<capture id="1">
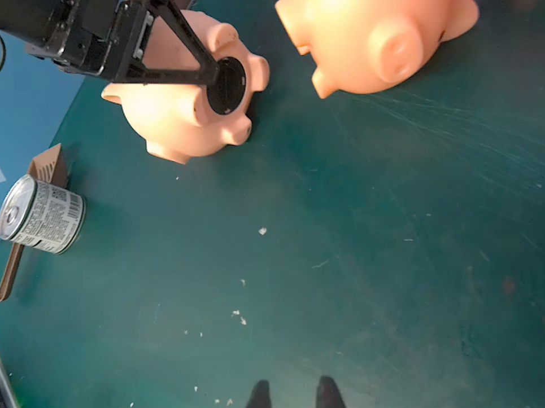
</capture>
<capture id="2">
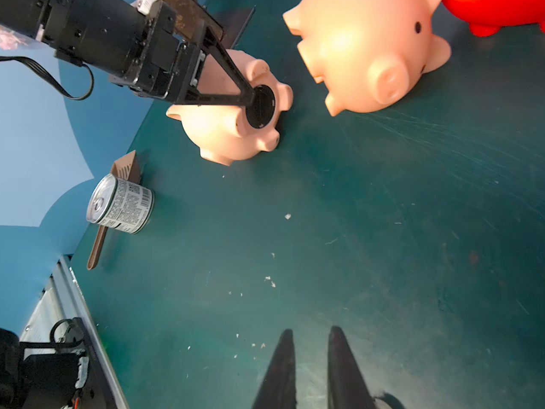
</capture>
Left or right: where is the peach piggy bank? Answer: right
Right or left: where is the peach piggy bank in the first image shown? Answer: right
